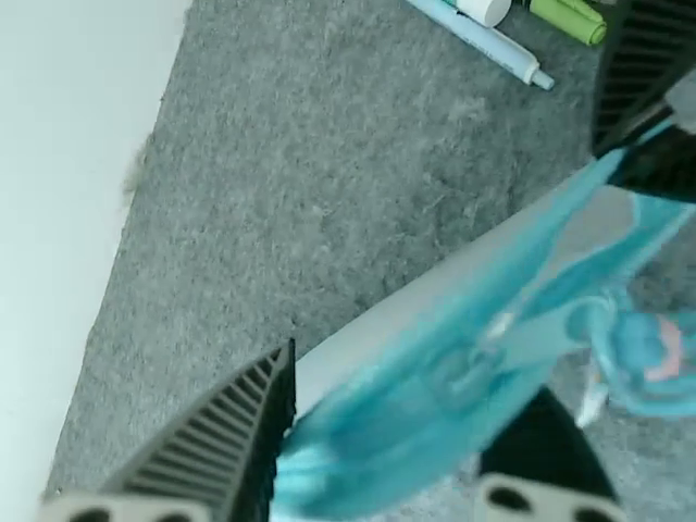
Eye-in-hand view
real distance pixel column 432, row 396 to pixel column 214, row 246 = 31.0 cm
pixel column 432, row 396 z distance from camera = 10.3 cm
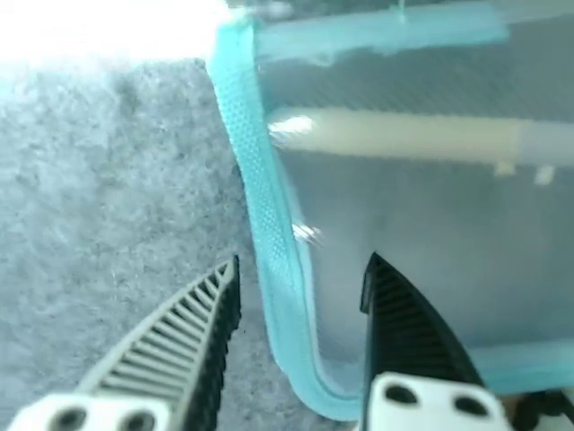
real distance pixel column 162, row 246 to pixel column 175, row 323 = 3.7 cm
pixel column 266, row 358 z distance from camera = 15.0 cm
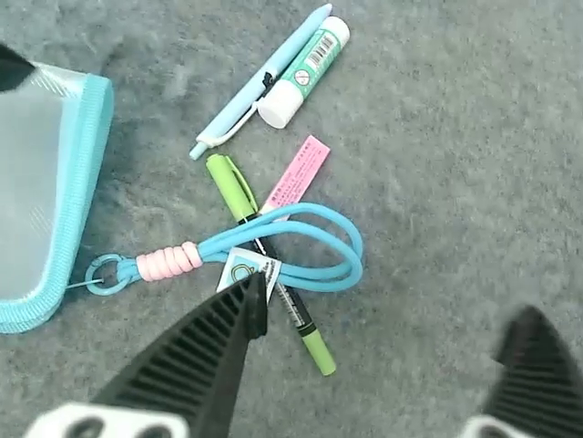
real distance pixel column 113, row 371 to pixel column 544, row 210 = 29.7 cm
pixel column 544, row 210 z distance from camera = 29.9 cm
